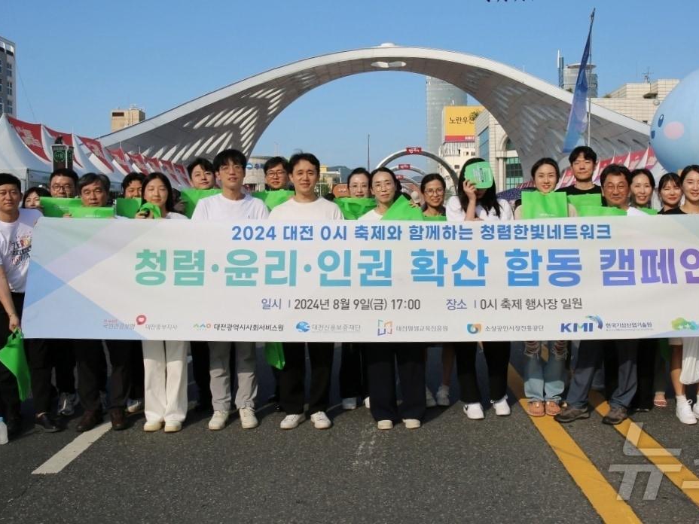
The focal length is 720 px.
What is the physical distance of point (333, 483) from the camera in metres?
3.37

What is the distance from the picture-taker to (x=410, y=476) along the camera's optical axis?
11.2 feet

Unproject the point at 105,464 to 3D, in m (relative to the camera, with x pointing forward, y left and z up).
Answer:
(3.76, 1.25, -1.04)

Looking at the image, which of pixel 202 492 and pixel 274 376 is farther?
pixel 274 376

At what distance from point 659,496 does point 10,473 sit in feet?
10.2

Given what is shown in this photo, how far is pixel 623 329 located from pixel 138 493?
8.94 feet

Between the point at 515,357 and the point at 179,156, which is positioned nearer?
the point at 515,357

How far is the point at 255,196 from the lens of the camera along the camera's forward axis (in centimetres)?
573

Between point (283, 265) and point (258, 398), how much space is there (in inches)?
51.1

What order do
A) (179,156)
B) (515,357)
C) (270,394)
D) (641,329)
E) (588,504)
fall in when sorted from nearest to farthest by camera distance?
(588,504), (641,329), (270,394), (515,357), (179,156)

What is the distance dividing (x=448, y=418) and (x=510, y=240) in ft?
3.83

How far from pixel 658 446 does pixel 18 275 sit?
12.5ft

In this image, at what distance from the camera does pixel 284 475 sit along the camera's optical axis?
138 inches

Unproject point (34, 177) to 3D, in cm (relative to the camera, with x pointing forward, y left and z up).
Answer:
(1594, 683, 184)

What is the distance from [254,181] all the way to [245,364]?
53.2 meters

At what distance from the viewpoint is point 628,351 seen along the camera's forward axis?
166 inches

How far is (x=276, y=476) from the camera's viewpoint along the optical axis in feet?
11.4

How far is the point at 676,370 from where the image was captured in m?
4.29

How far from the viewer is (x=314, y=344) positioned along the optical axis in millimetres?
4427

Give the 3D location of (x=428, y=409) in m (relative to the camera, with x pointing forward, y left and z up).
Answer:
(4.64, -0.52, -0.96)

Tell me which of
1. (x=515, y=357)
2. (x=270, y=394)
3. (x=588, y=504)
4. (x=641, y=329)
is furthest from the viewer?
(x=515, y=357)

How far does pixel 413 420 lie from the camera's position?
4.23 meters

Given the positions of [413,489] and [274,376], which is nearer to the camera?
[413,489]
